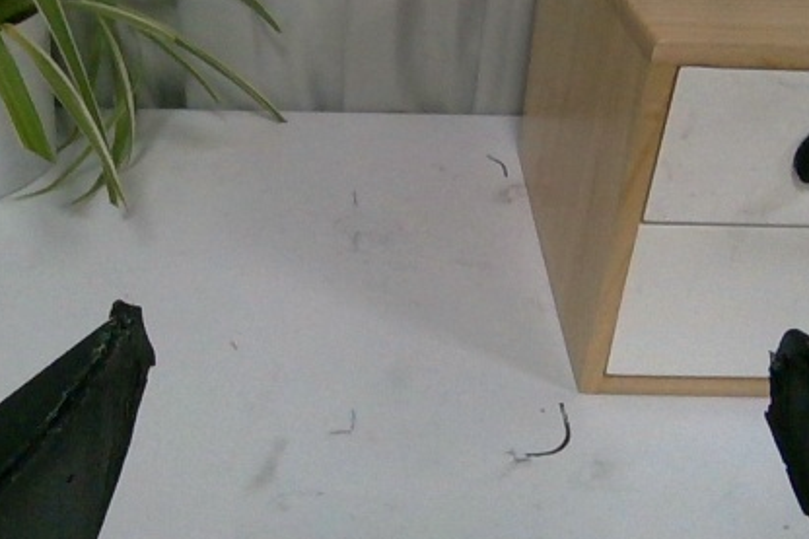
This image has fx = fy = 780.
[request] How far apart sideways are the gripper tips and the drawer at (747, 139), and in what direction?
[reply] Looks like 0.155 m right.
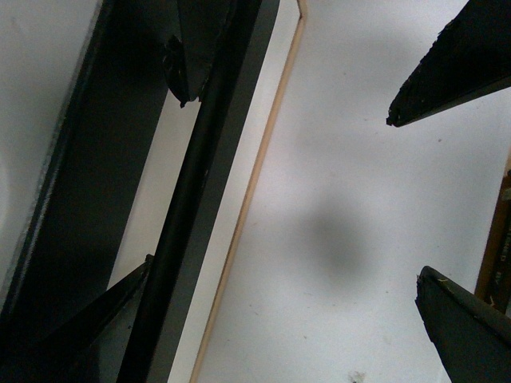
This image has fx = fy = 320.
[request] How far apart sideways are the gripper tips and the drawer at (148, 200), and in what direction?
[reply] Looks like 0.052 m left.
